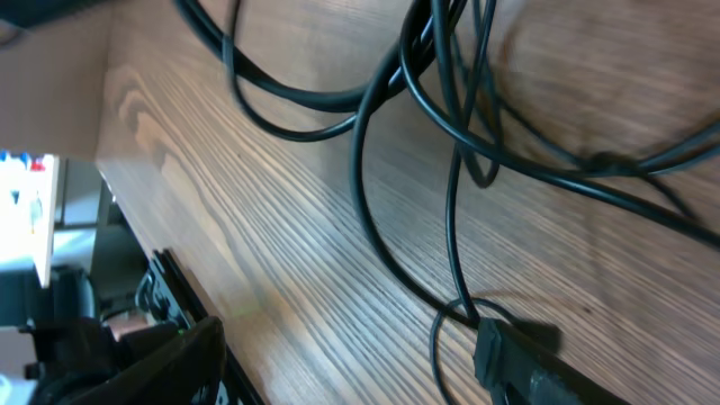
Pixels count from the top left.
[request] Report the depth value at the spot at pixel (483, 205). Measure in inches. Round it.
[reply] Approximately 8 inches
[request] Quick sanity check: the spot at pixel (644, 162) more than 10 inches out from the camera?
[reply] No
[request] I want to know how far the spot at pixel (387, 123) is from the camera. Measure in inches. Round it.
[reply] Approximately 10 inches
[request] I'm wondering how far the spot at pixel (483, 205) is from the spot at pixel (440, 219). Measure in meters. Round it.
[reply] Approximately 0.03 meters
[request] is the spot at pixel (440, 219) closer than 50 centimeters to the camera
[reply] Yes
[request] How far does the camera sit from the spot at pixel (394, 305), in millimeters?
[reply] Approximately 247 millimeters
